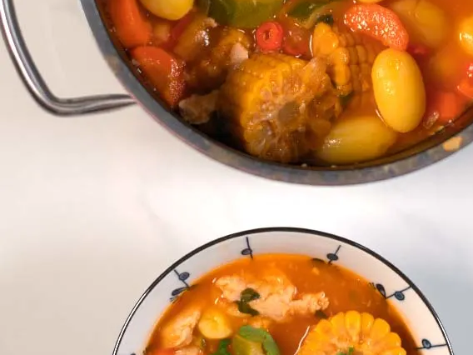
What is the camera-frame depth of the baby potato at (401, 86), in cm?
33.2
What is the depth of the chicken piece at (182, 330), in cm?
38.9
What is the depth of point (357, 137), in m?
0.34
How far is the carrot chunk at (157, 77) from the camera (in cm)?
32.4
